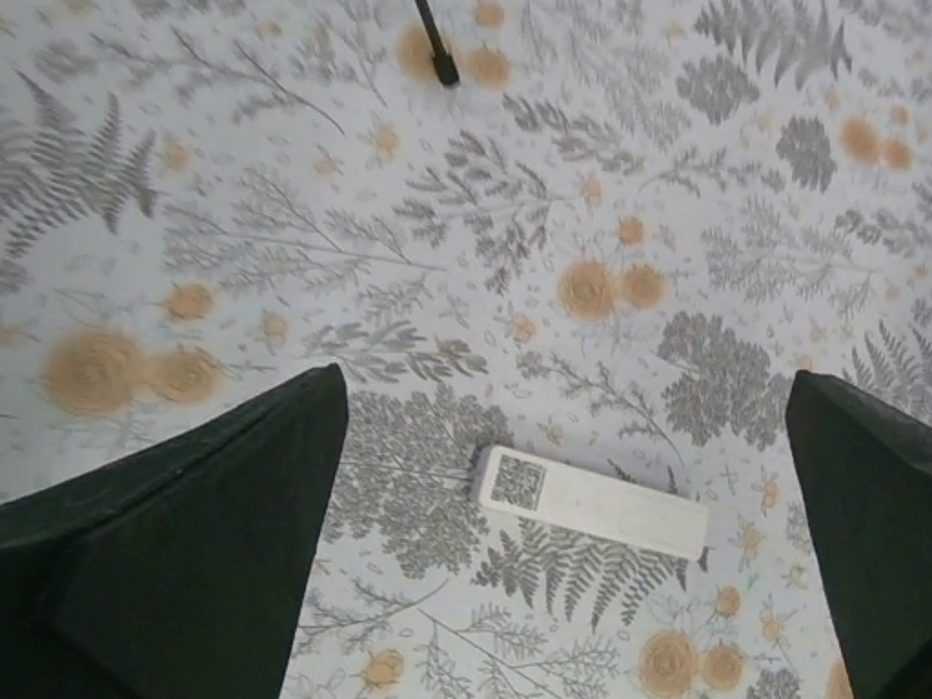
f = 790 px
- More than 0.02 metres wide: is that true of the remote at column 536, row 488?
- yes
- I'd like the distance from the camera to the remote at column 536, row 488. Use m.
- 0.447 metres or so.
